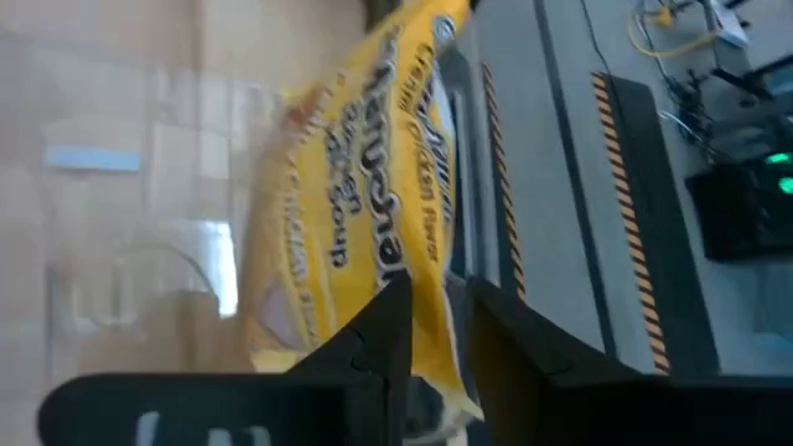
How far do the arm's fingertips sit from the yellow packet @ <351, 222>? Around 4 cm to the yellow packet @ <351, 222>.
